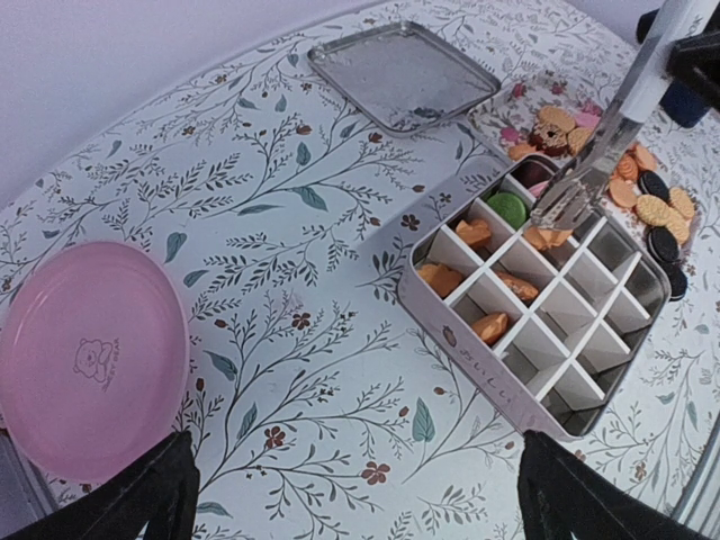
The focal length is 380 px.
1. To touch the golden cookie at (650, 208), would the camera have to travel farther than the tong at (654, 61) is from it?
Yes
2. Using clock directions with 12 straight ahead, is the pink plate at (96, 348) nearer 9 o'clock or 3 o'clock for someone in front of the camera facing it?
3 o'clock
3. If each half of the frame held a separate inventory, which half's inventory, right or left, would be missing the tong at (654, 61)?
Left
